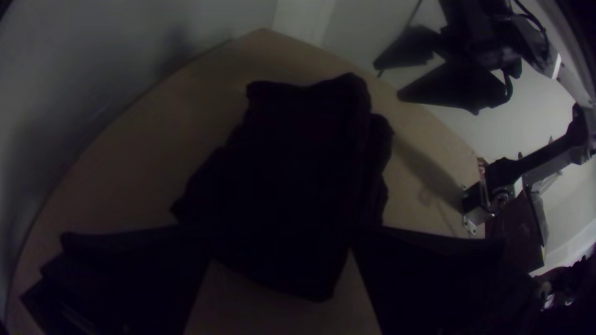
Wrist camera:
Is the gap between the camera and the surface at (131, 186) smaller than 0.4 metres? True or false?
True
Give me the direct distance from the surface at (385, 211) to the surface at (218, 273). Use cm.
24.0 centimetres
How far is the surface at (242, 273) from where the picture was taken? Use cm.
20.3 centimetres
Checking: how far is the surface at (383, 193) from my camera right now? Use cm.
28.6 centimetres
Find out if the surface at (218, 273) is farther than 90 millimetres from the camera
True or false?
True
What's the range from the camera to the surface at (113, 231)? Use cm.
19.6 centimetres
